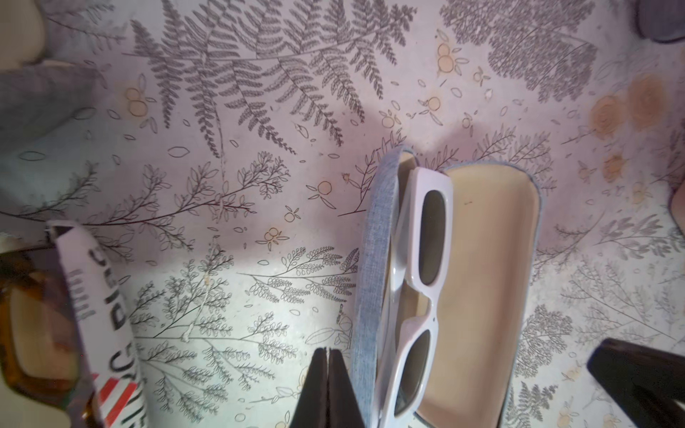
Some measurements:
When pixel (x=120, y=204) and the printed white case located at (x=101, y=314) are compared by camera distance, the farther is pixel (x=120, y=204).
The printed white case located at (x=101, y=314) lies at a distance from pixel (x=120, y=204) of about 6.3 centimetres.
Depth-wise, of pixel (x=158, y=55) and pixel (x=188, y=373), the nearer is pixel (x=158, y=55).
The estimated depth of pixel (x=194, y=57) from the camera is 12.8 centimetres.
